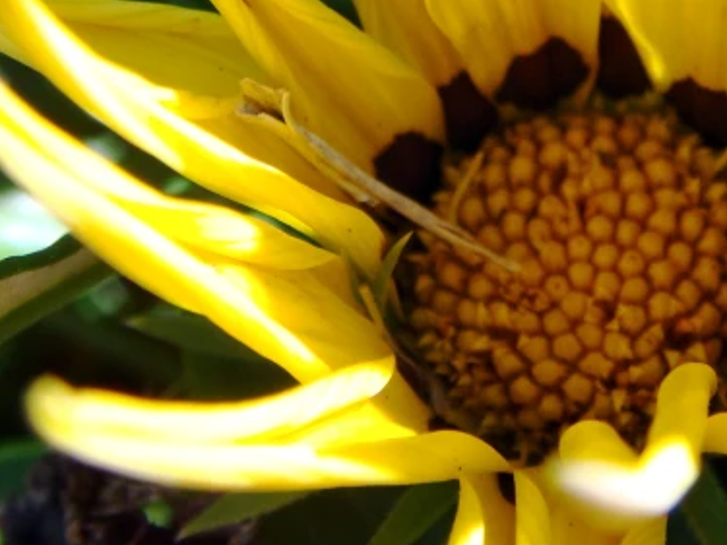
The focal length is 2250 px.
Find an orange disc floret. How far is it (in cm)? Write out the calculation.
Pixel: (580, 276)
Endpoints: (444, 412), (708, 148)
Size in pixels = sqrt((708 - 444)^2 + (412 - 148)^2) = 373 px
Actual size ≈ 2.1 cm
Depth = focal length * actual size / size in pixels = 2250 * 2.1 / 373 = 12.7 cm
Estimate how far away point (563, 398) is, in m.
0.126
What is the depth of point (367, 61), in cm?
12.8
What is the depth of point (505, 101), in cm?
13.9
